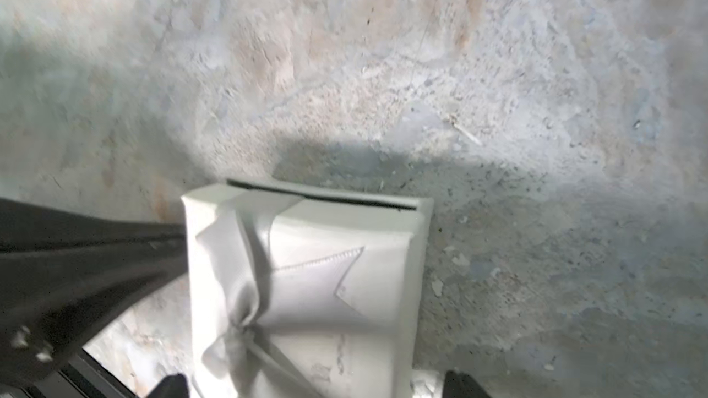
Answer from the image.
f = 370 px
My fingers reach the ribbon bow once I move 0.01 metres to the left, 0.01 metres up and 0.02 metres forward.
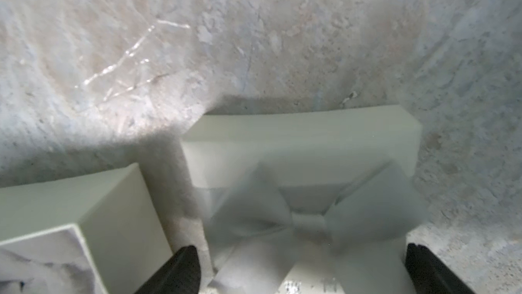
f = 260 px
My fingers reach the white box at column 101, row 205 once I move 0.06 metres to the left, 0.03 metres up and 0.00 metres back.
